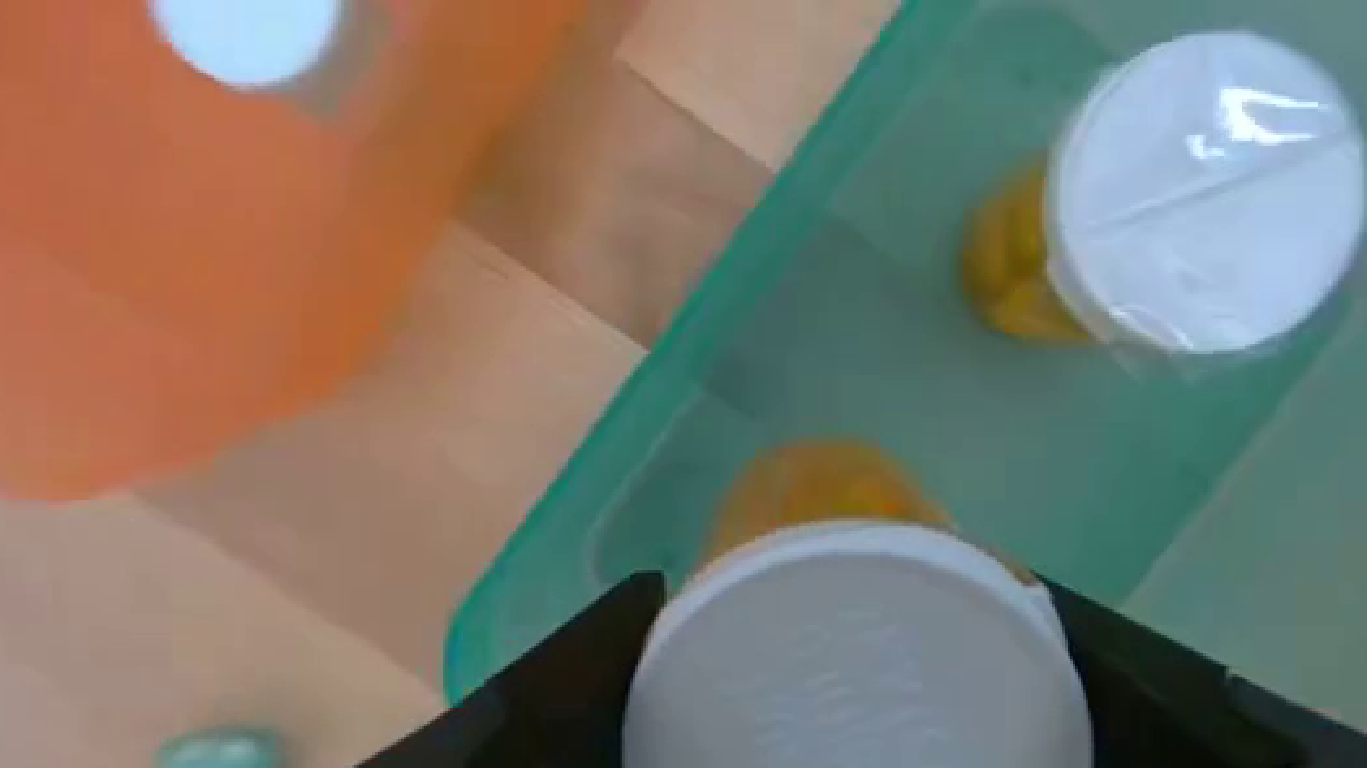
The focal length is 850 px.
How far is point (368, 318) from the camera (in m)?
0.189
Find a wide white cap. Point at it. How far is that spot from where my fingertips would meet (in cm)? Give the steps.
Where the fingertips would meet: pixel (837, 612), depth ≈ 10.9 cm
Wide white cap: pixel (855, 740), depth ≈ 8.0 cm
Ahead = object depth - fingertip depth = 8.0 - 10.9 = -2.9 cm
Right of the fingertips ≈ -0.1 cm
Down from the fingertips ≈ 0.7 cm
Straight-line distance = √(ahead² + right² + down²) = √((-2.9)² + (-0.1)² + 0.7²) = 3.0 cm
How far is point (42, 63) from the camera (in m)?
0.181
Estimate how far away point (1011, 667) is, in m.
0.079
